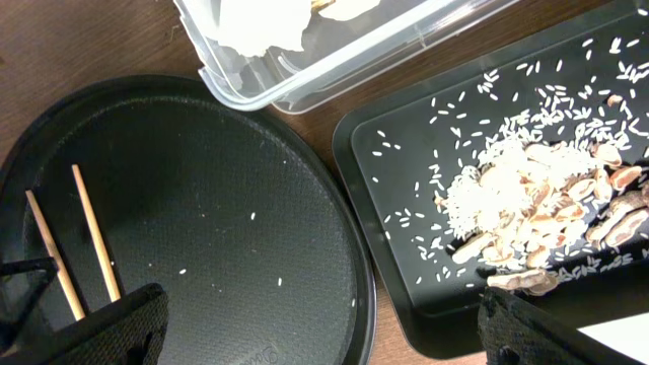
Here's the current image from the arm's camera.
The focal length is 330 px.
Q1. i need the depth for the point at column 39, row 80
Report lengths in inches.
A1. 11.7 inches

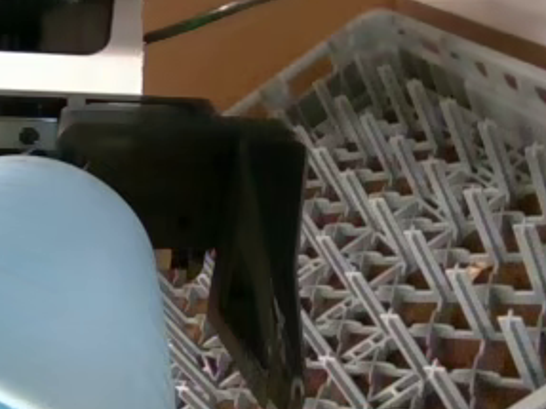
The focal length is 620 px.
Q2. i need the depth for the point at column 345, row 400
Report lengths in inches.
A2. 19.9 inches

